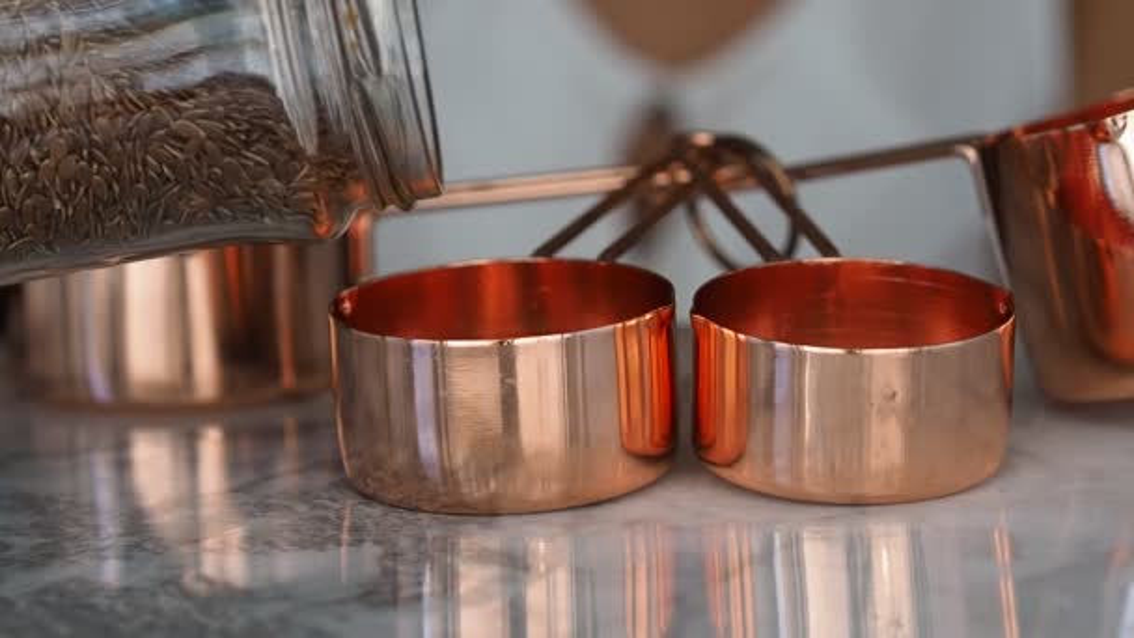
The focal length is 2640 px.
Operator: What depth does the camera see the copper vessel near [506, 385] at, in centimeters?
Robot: 45.1 cm.
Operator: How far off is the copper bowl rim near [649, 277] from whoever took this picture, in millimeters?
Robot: 497 mm.
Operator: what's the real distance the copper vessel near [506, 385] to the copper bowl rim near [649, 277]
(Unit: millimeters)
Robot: 56 mm.
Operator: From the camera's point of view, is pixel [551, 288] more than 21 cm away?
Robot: Yes.
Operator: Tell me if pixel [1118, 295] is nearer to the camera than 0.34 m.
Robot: No.
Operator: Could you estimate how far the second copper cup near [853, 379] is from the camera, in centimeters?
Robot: 44.9 cm.
